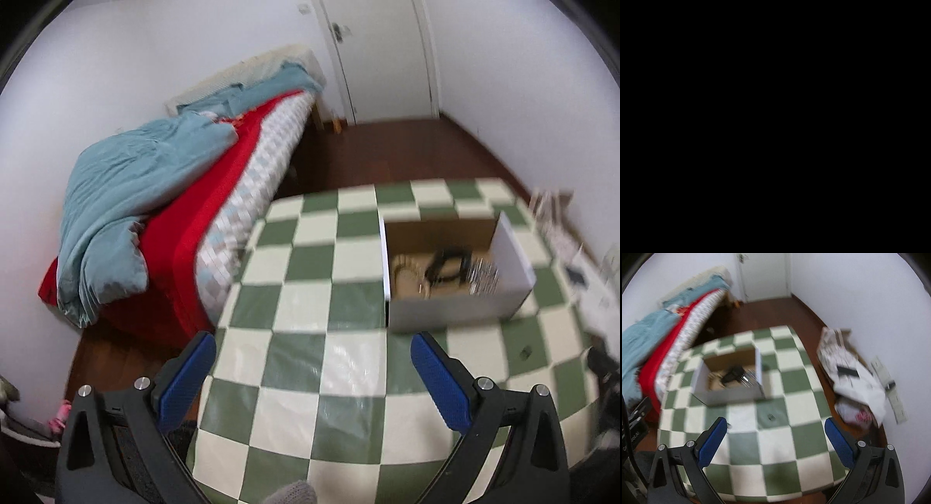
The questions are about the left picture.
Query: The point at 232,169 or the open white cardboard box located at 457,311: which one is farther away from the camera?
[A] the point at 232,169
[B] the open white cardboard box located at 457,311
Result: A
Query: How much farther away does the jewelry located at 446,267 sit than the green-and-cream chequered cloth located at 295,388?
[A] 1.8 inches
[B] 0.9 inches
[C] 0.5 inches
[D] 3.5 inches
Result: A
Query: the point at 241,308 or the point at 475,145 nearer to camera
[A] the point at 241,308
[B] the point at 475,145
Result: A
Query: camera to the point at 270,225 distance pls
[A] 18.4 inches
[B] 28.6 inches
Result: A
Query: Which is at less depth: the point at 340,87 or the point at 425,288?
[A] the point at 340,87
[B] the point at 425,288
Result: B
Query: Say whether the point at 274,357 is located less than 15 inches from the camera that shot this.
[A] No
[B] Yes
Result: B
